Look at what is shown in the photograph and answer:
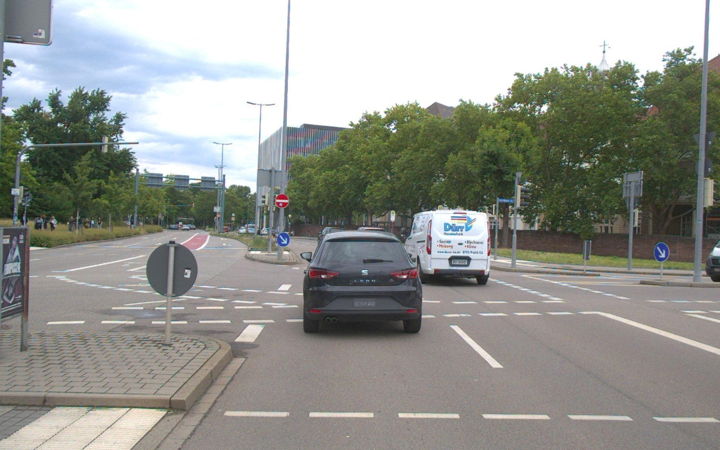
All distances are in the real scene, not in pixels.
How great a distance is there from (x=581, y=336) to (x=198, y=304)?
7.41m

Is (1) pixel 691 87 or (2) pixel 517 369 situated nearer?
(2) pixel 517 369

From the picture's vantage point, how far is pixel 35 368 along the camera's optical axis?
20.6 ft

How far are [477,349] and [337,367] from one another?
2114 mm

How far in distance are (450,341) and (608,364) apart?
7.33 ft

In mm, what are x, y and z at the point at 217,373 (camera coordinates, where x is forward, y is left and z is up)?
(6315, 1431, -1419)

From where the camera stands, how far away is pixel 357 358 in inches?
298

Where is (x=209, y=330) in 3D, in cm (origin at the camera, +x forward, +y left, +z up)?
(943, 225, -151)

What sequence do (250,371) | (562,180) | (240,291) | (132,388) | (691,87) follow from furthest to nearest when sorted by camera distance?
(562,180)
(691,87)
(240,291)
(250,371)
(132,388)

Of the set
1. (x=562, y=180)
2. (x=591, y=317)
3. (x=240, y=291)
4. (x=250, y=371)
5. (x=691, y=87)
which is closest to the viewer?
(x=250, y=371)

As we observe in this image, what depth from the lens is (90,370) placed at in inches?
247

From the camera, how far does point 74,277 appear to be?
1871cm

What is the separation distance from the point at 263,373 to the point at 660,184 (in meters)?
62.3

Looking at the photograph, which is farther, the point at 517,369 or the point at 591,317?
the point at 591,317

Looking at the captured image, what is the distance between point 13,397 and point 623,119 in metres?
69.9

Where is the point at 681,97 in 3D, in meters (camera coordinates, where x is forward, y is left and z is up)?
(55.43, -28.71, 10.84)

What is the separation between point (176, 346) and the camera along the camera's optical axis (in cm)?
750

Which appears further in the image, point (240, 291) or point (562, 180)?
point (562, 180)

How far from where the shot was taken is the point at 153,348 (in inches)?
290

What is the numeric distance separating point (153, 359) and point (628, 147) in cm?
6177

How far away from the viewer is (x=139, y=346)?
736 cm

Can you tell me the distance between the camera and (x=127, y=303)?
41.1 feet

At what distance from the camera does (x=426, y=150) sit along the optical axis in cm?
7396
